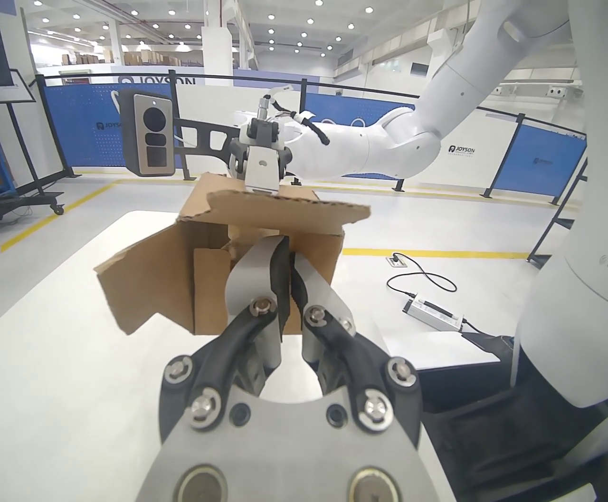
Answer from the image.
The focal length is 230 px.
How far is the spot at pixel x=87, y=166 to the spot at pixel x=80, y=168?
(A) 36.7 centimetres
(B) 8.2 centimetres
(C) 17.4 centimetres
(C) 17.4 centimetres
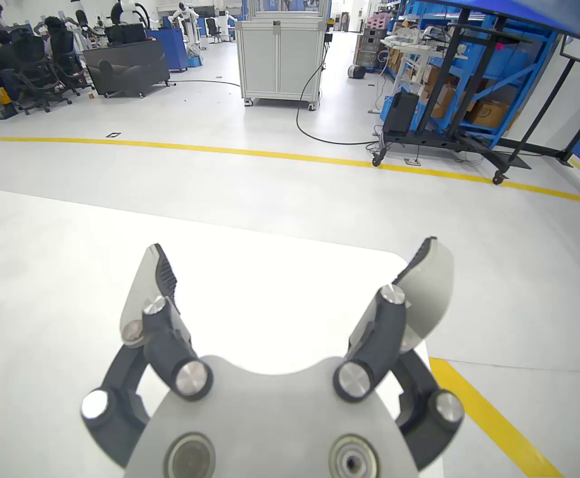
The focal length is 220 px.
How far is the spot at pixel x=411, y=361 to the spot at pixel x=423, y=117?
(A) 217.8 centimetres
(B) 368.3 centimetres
(A) 217.8 centimetres
